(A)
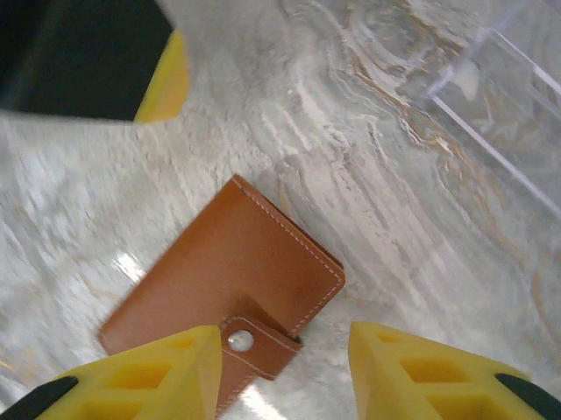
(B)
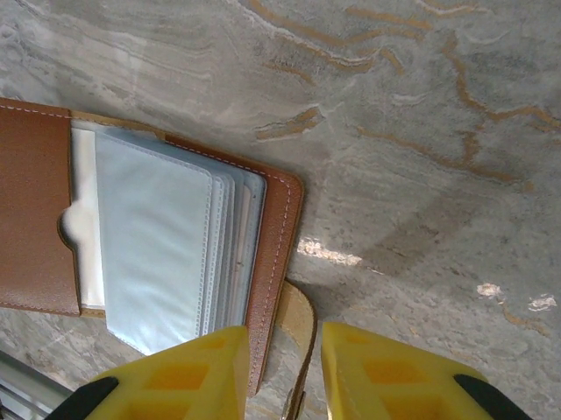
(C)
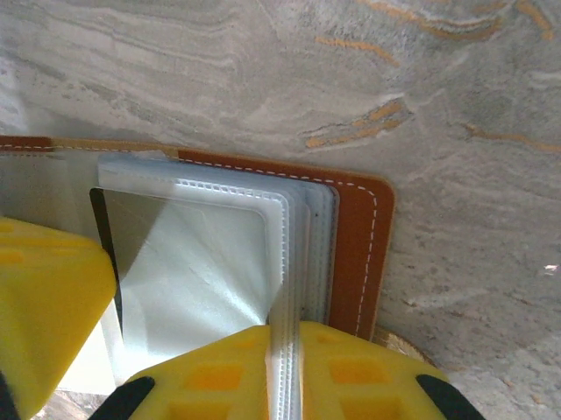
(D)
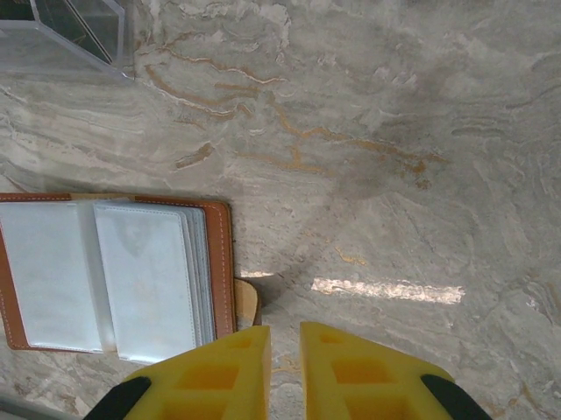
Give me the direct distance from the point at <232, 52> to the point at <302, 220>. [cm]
around 8.1 cm
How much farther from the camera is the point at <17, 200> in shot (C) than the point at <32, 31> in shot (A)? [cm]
2.1 cm
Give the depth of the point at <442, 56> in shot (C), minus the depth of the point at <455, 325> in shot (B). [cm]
-4.2 cm
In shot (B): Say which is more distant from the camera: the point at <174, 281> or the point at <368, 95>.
the point at <174, 281>
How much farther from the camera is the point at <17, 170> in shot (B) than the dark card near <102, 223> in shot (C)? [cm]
4.2 cm
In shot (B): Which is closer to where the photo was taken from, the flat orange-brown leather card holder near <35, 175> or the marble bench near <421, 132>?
the marble bench
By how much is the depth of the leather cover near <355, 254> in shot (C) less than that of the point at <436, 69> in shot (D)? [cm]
4.2 cm
